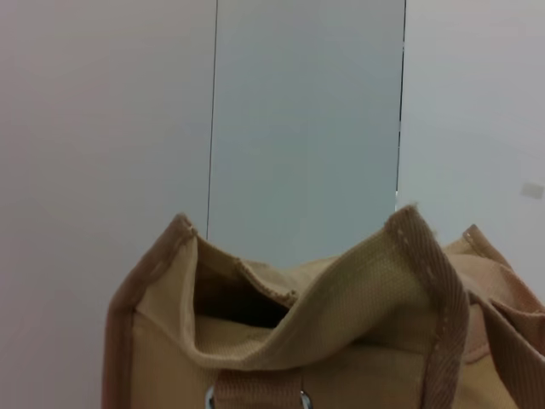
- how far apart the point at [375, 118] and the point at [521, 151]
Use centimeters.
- 22.4 cm
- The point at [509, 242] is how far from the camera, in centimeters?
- 78.9 cm
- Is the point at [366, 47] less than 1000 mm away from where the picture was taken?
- yep
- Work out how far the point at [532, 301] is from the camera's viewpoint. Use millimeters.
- 307 mm
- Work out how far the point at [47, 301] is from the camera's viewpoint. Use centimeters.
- 43.8 cm
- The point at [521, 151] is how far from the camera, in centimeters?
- 77.7 cm
